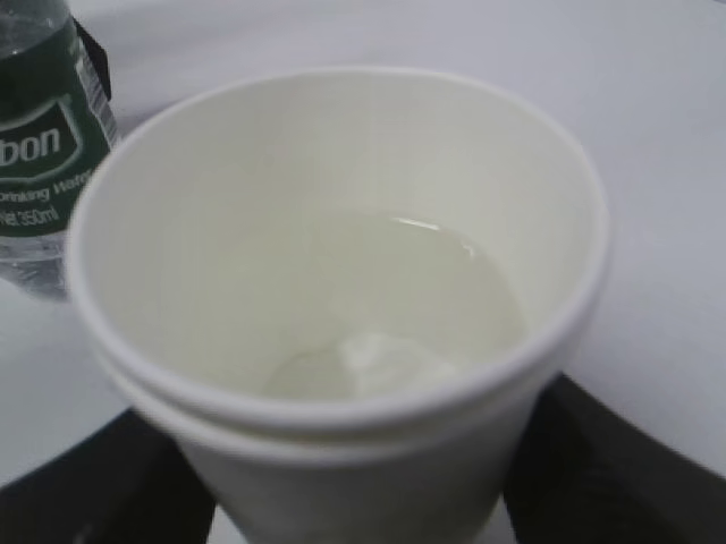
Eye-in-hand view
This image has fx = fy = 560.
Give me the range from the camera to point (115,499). 6.5 cm
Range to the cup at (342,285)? 13.3 cm
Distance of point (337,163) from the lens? 11.7 cm
